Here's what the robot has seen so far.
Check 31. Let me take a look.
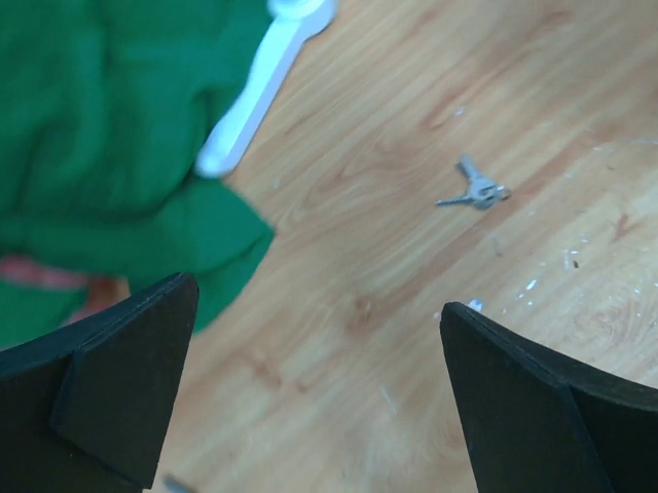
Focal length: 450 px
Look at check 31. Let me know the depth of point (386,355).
Somewhere near 13.0 in.
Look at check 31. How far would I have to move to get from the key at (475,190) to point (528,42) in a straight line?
About 5.4 in.
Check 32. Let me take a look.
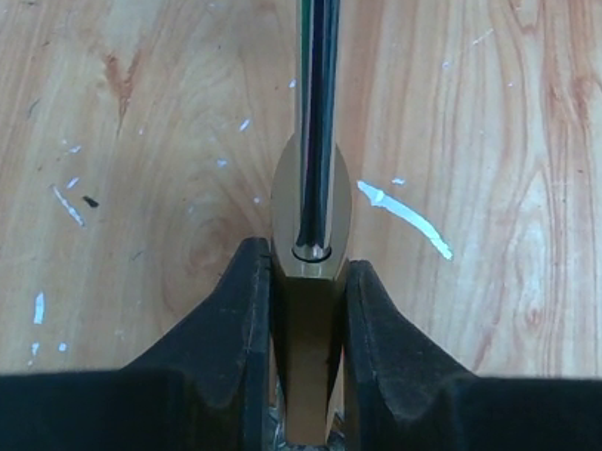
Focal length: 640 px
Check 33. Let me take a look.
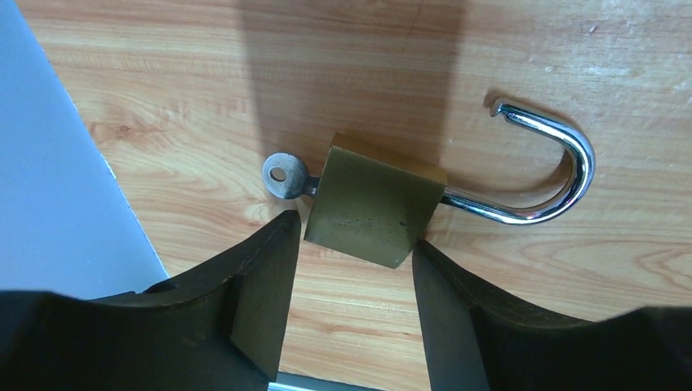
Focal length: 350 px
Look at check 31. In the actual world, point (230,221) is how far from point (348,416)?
Estimated: 7.2 in.
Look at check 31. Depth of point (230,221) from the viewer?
Depth: 14.7 in.
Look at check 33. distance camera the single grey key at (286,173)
It's 5.2 in away.
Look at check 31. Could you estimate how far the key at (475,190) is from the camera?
It's roughly 13.6 in from the lens.
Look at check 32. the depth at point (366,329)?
It's 3.9 in away.
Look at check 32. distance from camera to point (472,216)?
Estimated at 7.1 in.
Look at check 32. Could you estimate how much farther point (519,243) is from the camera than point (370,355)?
3.5 in farther.
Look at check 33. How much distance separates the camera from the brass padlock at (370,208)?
Close to 4.6 in.
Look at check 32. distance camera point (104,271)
Roughly 7.3 in from the viewpoint.
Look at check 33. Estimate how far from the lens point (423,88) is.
Approximately 4.2 in.
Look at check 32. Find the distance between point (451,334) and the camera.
About 6.8 in.
